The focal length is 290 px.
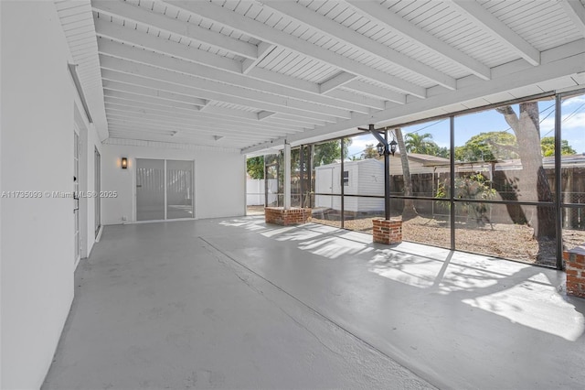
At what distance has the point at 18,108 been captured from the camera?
1.47 m

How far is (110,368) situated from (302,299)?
1774 millimetres

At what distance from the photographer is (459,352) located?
7.00ft

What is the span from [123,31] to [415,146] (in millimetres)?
6509

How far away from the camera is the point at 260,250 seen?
544 cm

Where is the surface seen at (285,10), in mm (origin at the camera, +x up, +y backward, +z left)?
(1588, -2486, 59)

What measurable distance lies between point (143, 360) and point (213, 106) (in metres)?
4.70

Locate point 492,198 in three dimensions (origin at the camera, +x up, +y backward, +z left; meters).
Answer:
(-0.06, -5.33, -3.69)

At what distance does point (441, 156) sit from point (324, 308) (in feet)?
15.9

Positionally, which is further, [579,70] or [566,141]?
[566,141]

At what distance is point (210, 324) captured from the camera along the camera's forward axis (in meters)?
2.53

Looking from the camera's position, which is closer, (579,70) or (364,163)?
(579,70)

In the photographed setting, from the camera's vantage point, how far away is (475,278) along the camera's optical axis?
3.83 meters

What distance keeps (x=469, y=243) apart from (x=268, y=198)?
30.0 ft

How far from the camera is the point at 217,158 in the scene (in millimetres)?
10820

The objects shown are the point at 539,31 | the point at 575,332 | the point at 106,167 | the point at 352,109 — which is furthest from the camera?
the point at 106,167

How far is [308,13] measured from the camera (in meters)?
2.63

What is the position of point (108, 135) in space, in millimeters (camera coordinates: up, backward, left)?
(1614, -7891, 5041)

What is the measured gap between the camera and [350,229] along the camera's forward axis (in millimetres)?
8086

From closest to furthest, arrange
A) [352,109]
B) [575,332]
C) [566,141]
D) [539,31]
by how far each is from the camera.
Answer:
1. [575,332]
2. [539,31]
3. [566,141]
4. [352,109]

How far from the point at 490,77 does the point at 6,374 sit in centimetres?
539

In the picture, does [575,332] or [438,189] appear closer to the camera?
[575,332]

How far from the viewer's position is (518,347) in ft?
7.20
